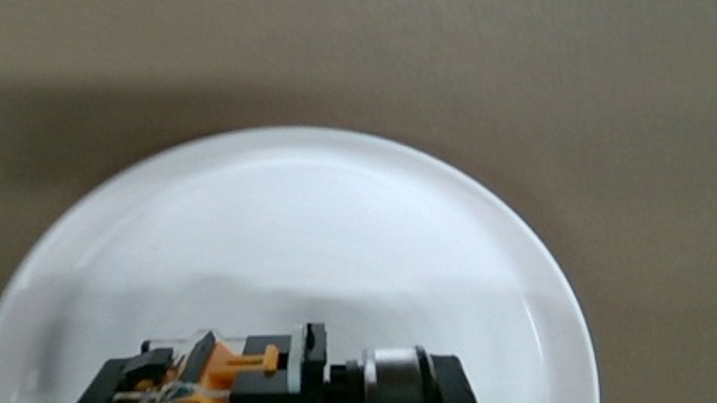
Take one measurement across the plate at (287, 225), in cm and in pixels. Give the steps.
True size ≈ 16.5 cm
Opposite edges: (4, 293), (576, 301)
Apparent size = √((576 - 4)² + (301 - 293)²) = 572 px
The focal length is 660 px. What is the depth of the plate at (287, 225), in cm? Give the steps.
Depth = focal length · true size / apparent size = 660 · 16.5 / 572 = 19.0 cm
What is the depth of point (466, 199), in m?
0.191
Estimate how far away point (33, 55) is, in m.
0.190
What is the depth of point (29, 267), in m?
0.184
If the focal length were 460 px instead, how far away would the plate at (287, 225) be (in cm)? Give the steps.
Depth = focal length · true size / apparent size = 460 · 16.5 / 572 = 13.3 cm
